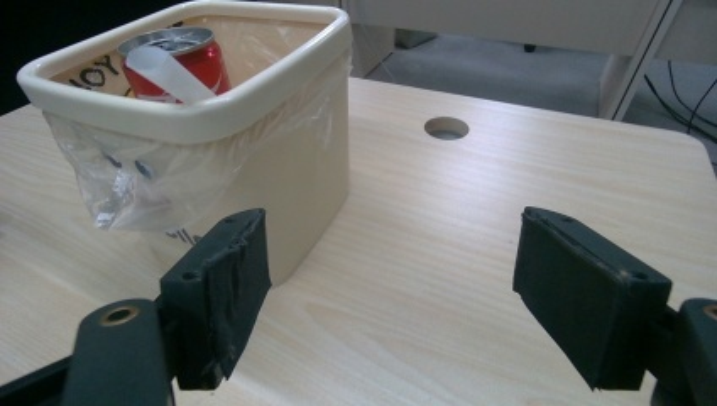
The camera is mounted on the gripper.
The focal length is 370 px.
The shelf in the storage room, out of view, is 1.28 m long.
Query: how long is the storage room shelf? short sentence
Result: The storage room shelf is 1.28 m long.
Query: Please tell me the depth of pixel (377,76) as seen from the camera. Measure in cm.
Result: 193 cm
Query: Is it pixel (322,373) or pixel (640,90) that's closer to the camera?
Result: pixel (322,373)
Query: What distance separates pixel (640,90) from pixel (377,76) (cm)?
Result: 123 cm
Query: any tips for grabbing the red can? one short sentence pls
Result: Grip it gently around the sides so it doesn't get crushed.
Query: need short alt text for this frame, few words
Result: Gripper facing a bin on a desk
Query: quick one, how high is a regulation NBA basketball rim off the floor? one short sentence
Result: A regulation NBA rim is 10 feet (about 3.05 m) above the floor.
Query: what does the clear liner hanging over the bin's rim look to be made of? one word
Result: Plastic
